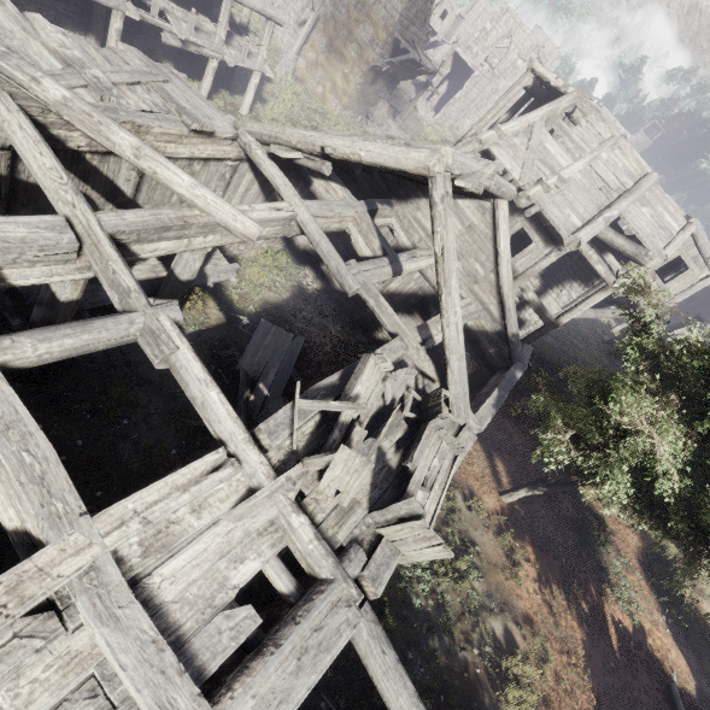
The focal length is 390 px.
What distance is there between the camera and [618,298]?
19.7 m

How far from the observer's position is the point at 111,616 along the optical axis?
3.71m

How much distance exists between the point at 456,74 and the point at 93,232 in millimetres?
49664

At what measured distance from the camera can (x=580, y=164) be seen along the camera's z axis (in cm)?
1418

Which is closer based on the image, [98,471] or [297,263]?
[98,471]

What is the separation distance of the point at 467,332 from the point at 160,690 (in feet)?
36.8

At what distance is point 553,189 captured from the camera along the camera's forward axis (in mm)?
13497

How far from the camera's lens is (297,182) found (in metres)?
12.5

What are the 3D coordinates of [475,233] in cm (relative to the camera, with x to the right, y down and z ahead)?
(368, -372, 1168)

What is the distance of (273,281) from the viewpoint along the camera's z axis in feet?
48.3

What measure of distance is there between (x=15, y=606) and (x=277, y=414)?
328cm

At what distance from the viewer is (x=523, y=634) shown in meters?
9.21

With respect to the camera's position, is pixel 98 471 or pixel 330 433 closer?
pixel 330 433

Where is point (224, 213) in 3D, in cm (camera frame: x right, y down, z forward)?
(-239, -259, 705)

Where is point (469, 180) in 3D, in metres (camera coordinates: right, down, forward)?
(2.20, -3.35, 7.33)

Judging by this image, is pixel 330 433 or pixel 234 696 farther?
pixel 330 433

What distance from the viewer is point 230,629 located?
4.28 meters

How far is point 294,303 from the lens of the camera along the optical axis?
14.5 metres

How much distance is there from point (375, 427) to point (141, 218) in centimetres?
526

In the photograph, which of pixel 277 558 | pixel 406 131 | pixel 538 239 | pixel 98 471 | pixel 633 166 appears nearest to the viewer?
pixel 277 558

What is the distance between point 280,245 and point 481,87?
39723mm

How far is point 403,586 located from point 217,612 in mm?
5776

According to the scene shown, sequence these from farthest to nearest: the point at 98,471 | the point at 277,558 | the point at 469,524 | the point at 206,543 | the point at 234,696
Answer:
the point at 469,524
the point at 98,471
the point at 277,558
the point at 206,543
the point at 234,696
